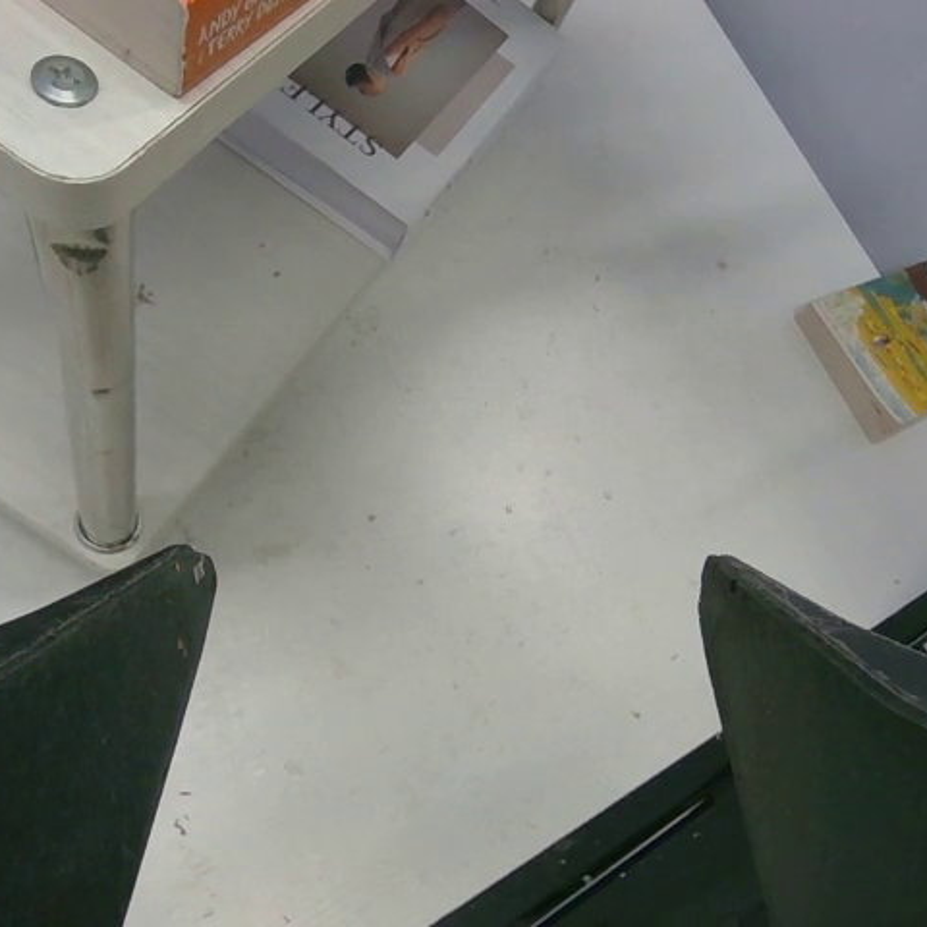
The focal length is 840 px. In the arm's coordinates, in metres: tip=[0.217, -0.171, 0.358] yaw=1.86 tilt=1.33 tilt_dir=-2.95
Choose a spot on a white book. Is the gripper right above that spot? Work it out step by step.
White book: at (367, 143)
Going straight down, the gripper lands at: (230, 751)
Offset right in the image ~ 0.021 m
Offset up in the image ~ 0.334 m
Image right, in the arm's axes = (cos(yaw), sin(yaw)) = (cos(1.86), sin(1.86)) = (-0.285, 0.958)
Image up, in the arm's axes = (-sin(yaw), cos(yaw)) = (-0.958, -0.285)
Move = offset right * image right + offset up * image up = 0.021 * (-0.285, 0.958) + 0.334 * (-0.958, -0.285) = (-0.326, -0.075) m
Goal = tip + move = (0.217, -0.171) + (-0.326, -0.075) = (-0.109, -0.246) m
Distance to move = sqrt((-0.326)**2 + (-0.075)**2) = 0.335 m
Lined up (within 0.02 m)? 0.335 >= 0.02, so no
